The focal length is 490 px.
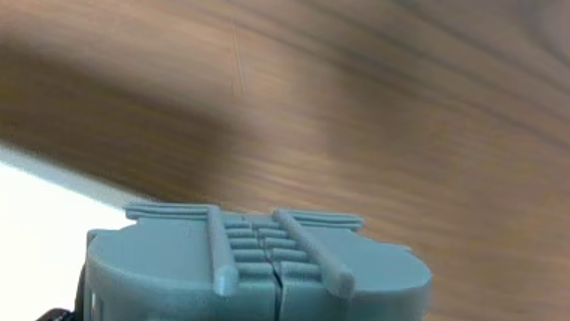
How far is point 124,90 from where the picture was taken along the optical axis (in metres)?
0.30

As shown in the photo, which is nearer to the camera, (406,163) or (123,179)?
(123,179)

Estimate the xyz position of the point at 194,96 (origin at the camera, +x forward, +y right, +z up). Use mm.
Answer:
(310, -59, 41)

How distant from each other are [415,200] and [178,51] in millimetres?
184

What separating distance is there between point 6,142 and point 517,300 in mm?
352

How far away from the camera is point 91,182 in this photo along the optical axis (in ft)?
0.98

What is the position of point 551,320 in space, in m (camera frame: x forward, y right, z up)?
(0.344, 0.177, -0.108)

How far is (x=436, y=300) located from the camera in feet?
1.09

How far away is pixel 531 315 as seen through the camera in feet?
1.12

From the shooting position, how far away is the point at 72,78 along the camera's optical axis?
0.30m

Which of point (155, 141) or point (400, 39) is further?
point (400, 39)

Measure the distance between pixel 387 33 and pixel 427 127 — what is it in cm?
6.7

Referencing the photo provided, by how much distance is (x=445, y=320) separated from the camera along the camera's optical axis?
0.33m

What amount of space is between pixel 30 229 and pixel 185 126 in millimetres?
120

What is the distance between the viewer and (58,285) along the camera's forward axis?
29.4 centimetres

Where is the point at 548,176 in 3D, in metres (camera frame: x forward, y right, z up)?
(0.345, 0.174, -0.011)

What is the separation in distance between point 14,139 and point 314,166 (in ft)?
0.64

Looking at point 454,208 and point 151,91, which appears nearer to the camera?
point 151,91

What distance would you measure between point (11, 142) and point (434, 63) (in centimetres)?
28.1

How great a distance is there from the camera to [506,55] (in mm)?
341

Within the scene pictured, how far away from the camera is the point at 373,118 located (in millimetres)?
327
